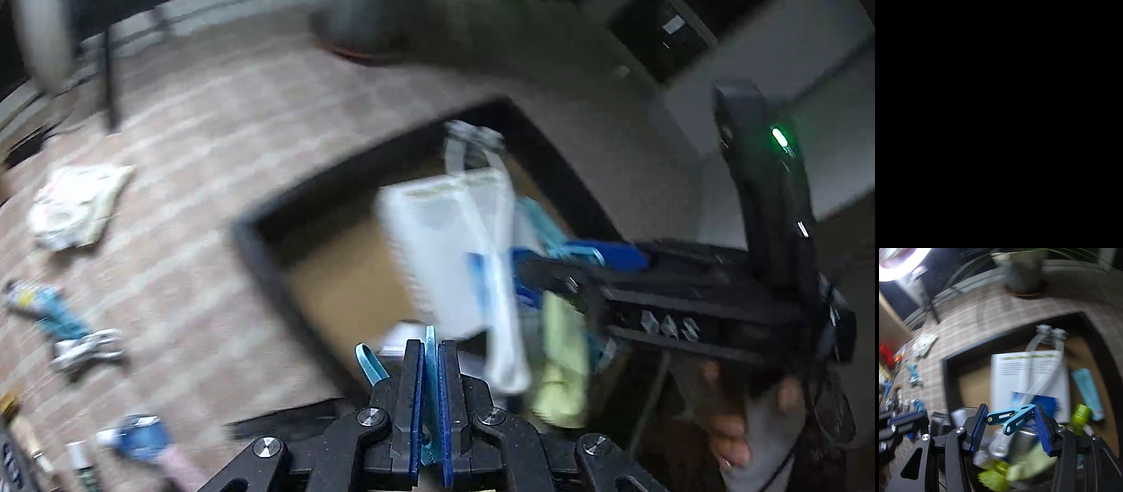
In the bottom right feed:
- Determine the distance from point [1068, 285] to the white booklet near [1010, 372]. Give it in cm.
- 34.6 cm
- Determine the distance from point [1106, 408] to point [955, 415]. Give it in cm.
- 27.1 cm
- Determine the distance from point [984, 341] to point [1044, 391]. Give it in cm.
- 13.6 cm
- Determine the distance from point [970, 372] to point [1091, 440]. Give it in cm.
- 24.1 cm
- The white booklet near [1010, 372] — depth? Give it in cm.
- 19.2 cm
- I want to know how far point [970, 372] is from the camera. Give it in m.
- 0.256 m
